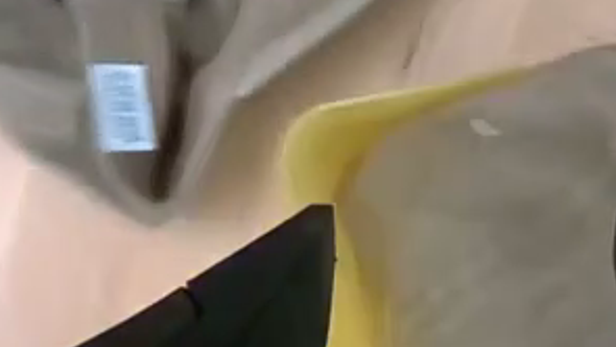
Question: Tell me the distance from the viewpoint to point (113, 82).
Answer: 8.6 in from the camera.

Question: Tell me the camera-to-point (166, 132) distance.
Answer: I'd estimate 9.1 in.

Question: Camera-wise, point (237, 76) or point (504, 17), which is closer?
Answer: Point (237, 76) is closer.

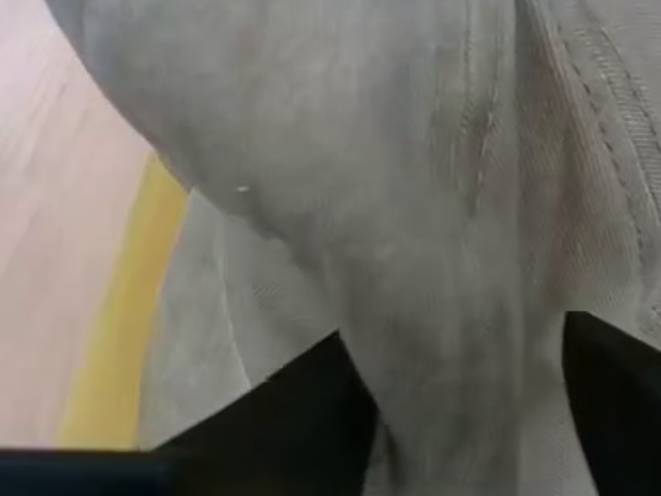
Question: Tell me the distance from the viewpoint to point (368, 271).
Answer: 3.7 in from the camera.

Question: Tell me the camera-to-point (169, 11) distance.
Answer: I'd estimate 4.1 in.

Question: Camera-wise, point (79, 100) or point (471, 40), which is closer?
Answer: Point (471, 40) is closer.

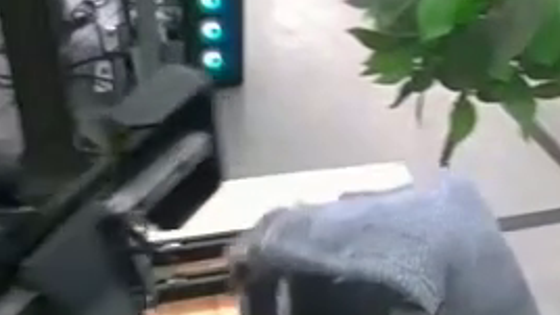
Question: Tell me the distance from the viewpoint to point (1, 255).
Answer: 8.9 in from the camera.

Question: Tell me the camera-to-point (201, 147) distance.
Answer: I'd estimate 10.7 in.

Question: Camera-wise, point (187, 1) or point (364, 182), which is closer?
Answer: Point (364, 182) is closer.

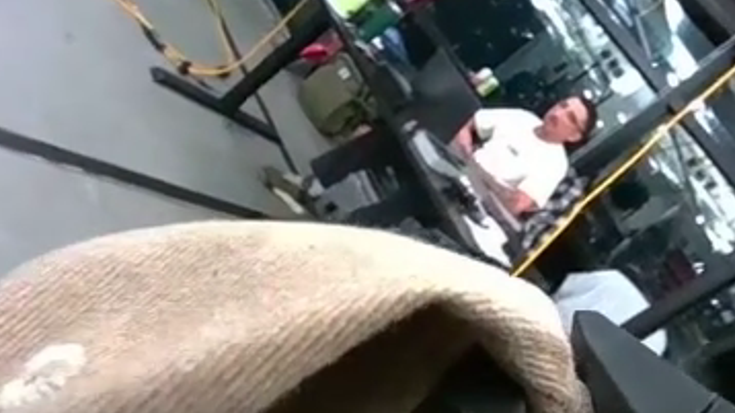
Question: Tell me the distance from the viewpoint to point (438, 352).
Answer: 3.4 in from the camera.

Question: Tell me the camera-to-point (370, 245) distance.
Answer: I'd estimate 3.7 in.

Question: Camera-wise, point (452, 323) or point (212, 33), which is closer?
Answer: Point (452, 323) is closer.

